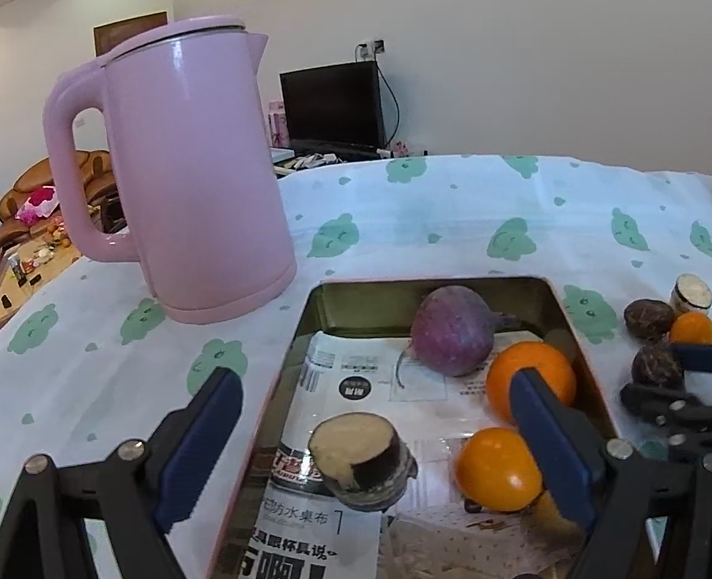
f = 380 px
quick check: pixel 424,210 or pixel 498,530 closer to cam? Pixel 498,530
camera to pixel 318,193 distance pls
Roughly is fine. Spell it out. Three hundred ninety-three millimetres
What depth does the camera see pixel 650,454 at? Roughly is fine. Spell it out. One hundred thirty-eight millimetres
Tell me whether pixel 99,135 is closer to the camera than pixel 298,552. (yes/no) No
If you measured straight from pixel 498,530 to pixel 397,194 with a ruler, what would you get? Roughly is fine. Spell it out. Three hundred twenty-three millimetres
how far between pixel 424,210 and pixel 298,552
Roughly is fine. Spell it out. Three hundred twenty-four millimetres
